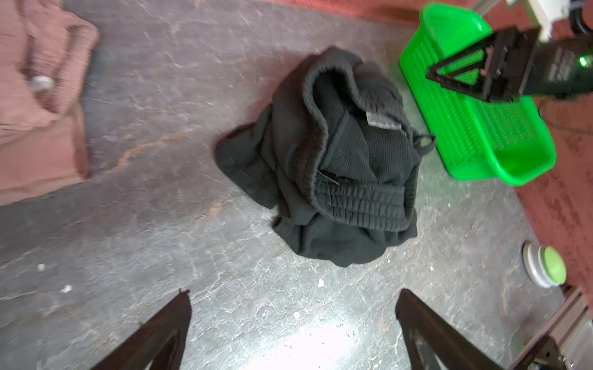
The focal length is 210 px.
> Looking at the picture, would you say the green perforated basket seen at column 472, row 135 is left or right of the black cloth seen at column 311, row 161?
right
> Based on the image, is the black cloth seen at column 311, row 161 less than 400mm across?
yep
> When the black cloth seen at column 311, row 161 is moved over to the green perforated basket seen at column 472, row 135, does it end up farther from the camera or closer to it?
farther
